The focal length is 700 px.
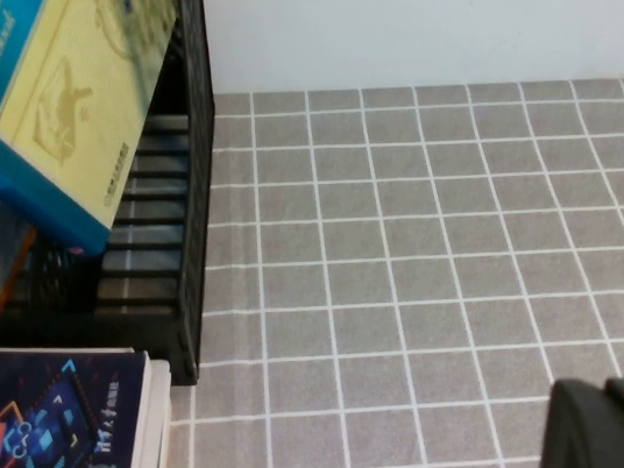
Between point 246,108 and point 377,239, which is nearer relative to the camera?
point 377,239

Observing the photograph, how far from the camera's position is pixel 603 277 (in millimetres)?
530

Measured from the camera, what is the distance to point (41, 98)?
0.367 meters

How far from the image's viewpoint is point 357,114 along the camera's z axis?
0.618 m

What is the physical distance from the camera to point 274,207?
1.822 feet

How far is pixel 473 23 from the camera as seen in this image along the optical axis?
1.943ft

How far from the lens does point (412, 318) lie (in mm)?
502

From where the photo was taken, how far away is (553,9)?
23.20 inches

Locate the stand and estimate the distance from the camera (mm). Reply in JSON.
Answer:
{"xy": [193, 181], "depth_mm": 451}

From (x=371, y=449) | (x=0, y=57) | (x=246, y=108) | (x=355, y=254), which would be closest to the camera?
(x=0, y=57)

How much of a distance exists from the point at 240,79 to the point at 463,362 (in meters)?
0.308

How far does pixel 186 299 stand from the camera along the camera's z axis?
412 mm

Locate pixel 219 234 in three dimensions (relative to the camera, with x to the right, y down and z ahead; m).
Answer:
(-0.070, 0.000, 0.537)

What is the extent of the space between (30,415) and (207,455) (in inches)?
4.93

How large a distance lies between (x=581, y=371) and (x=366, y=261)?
168 millimetres

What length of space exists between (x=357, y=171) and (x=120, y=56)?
0.215 meters

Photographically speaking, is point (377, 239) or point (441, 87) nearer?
point (377, 239)

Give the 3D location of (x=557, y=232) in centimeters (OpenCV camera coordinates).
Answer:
(19.2, -0.1, 55.3)

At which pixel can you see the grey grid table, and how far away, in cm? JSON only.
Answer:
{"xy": [437, 239], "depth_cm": 54.4}
